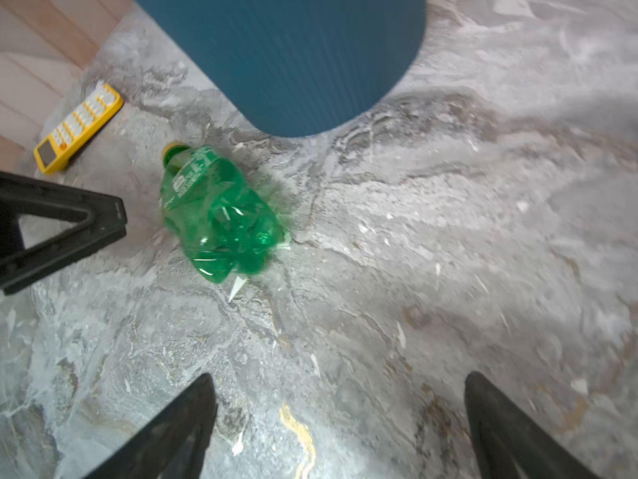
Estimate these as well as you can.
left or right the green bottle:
Left
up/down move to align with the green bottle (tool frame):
Up 1.7 cm
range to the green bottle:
16.8 cm
